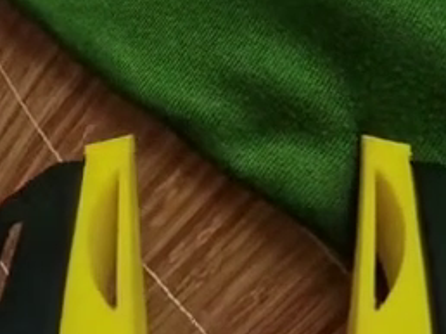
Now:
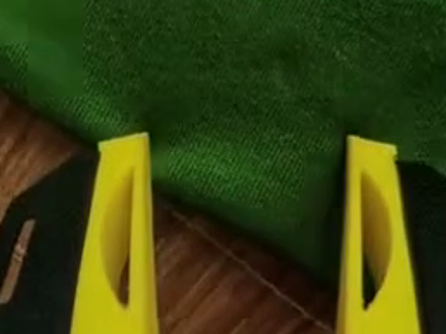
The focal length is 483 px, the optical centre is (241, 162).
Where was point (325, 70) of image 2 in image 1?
out of view
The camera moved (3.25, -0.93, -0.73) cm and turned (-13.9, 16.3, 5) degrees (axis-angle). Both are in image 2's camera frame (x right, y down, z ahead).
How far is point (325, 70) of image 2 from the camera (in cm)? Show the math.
Match in image 1: out of view, so can't triangulate
Depth ≈ 16.1 cm
